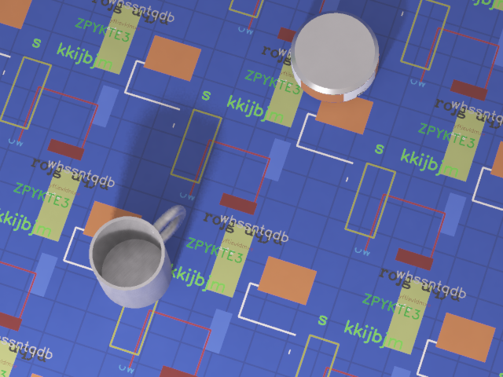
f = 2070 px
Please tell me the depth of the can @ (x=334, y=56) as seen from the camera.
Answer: 1.98 meters
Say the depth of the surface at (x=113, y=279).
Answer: 1.97 meters
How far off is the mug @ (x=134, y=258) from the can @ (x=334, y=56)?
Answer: 0.27 meters
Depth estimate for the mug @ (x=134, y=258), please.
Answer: 1.97 meters
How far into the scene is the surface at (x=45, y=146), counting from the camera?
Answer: 2.01 meters
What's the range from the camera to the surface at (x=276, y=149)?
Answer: 2.00 meters
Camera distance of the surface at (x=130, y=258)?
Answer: 1.97 meters
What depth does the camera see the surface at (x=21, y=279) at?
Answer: 1.98 meters
